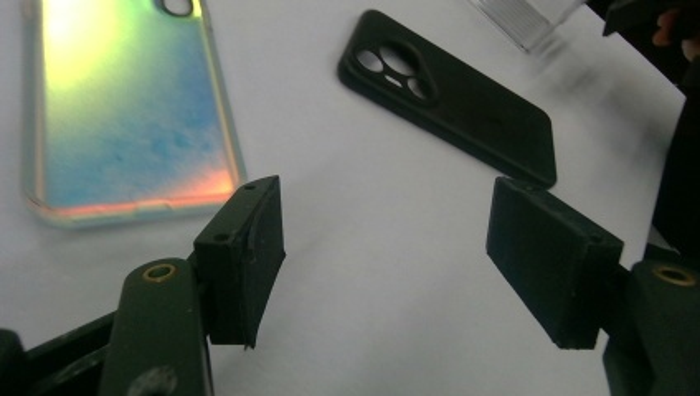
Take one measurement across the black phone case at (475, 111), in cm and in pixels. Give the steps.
Real size ≈ 16.0 cm
Endpoints: (351, 42), (554, 156)
Apparent size = √((554 - 351)² + (156 - 42)²) = 233 px
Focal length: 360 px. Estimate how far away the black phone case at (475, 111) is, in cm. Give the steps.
Distance = focal length · real size / apparent size = 360 · 16.0 / 233 = 24.7 cm
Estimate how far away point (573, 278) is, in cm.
7.3
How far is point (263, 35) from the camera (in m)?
0.205
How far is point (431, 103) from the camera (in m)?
0.217
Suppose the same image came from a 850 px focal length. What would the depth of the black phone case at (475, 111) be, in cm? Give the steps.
Distance = focal length · real size / apparent size = 850 · 16.0 / 233 = 58.4 cm
